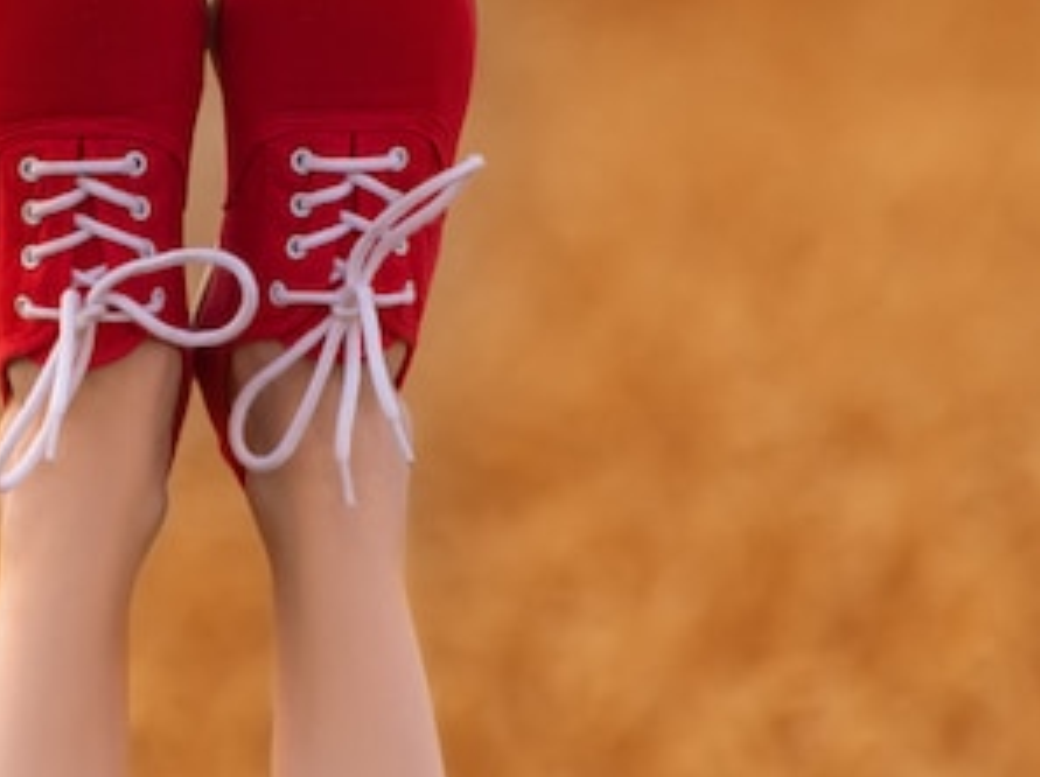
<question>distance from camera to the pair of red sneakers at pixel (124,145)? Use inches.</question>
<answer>48 inches</answer>
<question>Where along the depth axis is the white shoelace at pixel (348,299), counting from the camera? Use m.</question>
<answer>1.18 metres</answer>
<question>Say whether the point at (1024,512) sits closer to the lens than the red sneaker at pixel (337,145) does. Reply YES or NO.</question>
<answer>NO</answer>
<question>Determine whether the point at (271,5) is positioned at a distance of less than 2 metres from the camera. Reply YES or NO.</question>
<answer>YES</answer>
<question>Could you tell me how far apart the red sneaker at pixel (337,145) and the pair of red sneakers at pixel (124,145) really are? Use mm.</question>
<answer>79 millimetres</answer>
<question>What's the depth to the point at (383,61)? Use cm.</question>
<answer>122 centimetres</answer>
